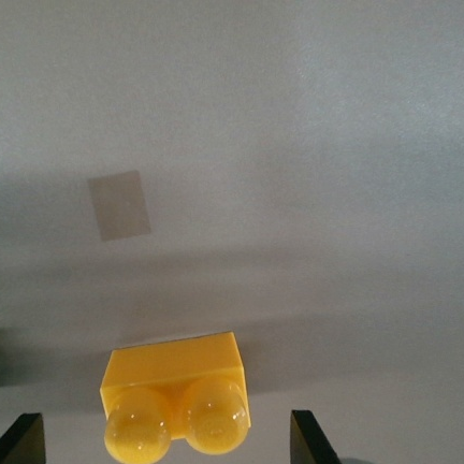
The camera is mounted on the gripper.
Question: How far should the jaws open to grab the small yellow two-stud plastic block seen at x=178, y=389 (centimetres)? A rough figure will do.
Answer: 6

